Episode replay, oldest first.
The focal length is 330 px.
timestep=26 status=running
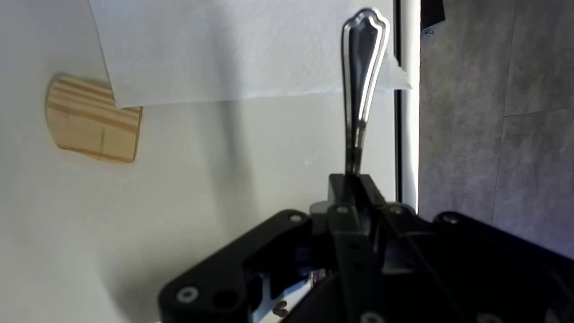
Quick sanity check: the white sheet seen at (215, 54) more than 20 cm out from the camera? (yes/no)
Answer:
yes
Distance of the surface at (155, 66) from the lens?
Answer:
25.7 cm
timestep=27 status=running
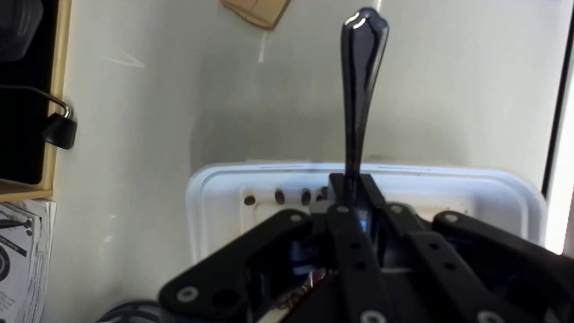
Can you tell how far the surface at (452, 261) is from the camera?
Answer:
9.1 cm
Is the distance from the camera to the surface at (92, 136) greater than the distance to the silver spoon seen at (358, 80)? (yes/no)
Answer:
yes
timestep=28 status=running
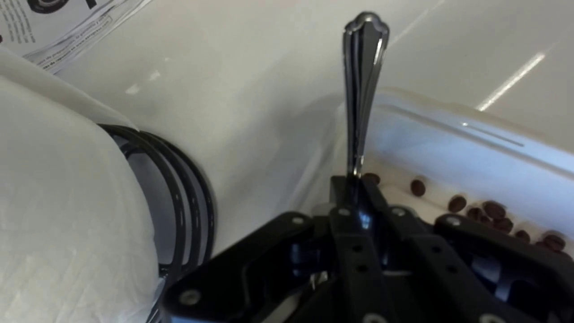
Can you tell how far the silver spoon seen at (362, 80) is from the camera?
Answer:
14.4 cm
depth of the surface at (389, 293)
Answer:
8.4 cm
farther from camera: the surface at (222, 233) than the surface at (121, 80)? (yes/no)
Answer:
no
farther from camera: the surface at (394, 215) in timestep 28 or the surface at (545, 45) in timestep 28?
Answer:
the surface at (545, 45) in timestep 28
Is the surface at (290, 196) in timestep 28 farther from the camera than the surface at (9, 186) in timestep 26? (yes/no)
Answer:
no
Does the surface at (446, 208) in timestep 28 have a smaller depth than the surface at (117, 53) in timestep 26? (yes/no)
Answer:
yes
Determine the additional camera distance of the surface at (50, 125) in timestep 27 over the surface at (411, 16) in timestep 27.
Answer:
6.9 cm
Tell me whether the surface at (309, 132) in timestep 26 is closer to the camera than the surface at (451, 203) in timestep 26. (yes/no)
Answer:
yes
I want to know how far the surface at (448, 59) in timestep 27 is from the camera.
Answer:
26.3 cm
